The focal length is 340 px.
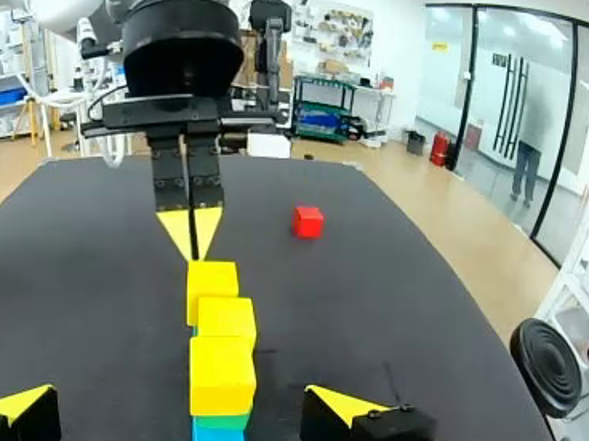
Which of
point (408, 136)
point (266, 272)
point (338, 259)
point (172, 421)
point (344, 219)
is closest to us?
point (172, 421)

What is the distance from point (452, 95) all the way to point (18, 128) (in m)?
5.768

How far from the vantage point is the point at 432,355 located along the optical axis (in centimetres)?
29.4

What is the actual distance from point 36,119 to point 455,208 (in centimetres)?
468.6

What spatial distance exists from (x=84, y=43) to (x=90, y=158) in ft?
1.540

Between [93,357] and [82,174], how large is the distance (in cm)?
41.8

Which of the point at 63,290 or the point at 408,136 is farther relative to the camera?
the point at 408,136

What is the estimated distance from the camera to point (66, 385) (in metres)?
0.184

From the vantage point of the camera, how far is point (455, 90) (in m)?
4.025

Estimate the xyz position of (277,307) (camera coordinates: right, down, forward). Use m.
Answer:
(-0.015, 0.082, 0.315)

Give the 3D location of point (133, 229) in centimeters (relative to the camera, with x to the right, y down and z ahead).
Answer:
(-19.8, 0.8, 38.7)

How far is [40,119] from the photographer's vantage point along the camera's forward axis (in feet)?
10.305

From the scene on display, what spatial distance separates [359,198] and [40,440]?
22.54 inches

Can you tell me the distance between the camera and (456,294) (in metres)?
0.393

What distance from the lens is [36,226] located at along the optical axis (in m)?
0.357

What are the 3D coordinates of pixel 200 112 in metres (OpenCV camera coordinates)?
(-0.058, -0.074, 0.214)

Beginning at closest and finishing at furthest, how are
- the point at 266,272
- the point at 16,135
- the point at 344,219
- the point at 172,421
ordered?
1. the point at 172,421
2. the point at 266,272
3. the point at 344,219
4. the point at 16,135

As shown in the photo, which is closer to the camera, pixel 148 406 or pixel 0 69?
pixel 148 406

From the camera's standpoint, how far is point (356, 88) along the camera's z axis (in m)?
4.118

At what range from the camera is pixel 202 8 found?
14.9 cm

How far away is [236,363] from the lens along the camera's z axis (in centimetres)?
14.7

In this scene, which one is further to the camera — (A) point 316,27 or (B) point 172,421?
(A) point 316,27

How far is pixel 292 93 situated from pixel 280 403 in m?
3.967
